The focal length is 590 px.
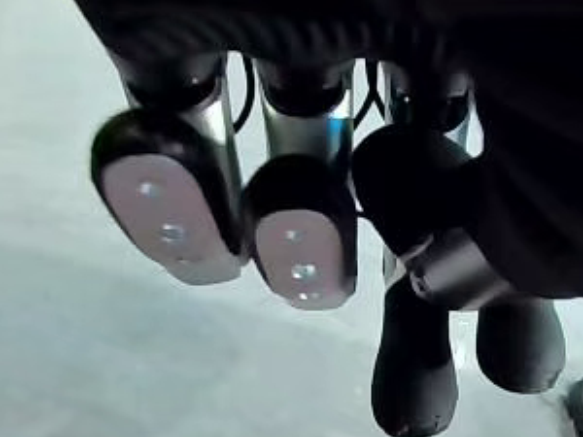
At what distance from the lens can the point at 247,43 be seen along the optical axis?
83mm

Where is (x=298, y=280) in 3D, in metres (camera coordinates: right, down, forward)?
(0.001, 0.012, 0.116)

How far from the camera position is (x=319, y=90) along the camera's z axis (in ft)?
0.34

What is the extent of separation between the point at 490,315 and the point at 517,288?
29mm

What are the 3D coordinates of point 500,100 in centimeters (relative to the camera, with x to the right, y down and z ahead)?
(2.3, -1.3, 6.3)

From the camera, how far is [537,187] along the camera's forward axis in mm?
64

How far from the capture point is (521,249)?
74mm

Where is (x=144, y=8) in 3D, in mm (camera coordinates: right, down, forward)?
(-17, -25, 80)

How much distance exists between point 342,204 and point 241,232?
0.064 ft

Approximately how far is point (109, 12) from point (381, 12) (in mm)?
34

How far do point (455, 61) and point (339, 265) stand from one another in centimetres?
4.9

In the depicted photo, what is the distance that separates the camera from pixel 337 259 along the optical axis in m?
0.11

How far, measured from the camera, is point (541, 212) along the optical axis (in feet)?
0.22

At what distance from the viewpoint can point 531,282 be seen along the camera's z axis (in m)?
0.08

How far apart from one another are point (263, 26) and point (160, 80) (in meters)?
0.02

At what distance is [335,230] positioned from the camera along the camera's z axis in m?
0.10

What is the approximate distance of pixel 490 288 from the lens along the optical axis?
3.42 inches
